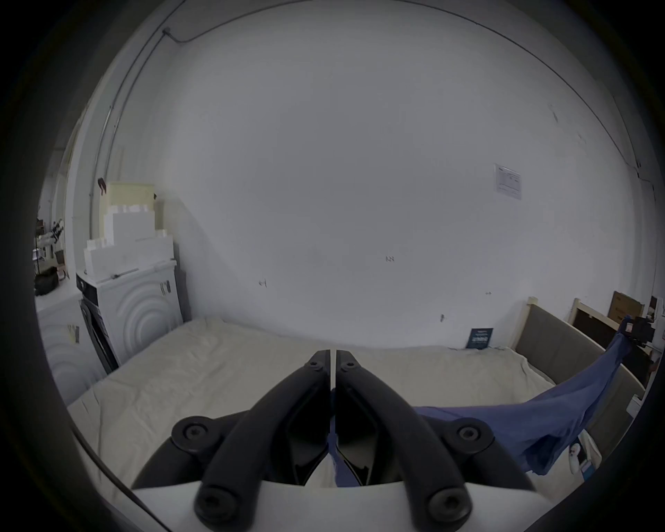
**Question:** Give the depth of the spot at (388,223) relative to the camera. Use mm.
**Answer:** 882

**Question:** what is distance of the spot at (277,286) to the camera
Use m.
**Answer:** 1.020

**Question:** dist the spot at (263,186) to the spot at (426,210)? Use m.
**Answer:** 0.823

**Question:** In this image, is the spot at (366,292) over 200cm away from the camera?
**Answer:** No

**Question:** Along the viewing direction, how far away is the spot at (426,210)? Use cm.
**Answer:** 84.2

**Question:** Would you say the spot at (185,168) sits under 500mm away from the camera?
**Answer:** No

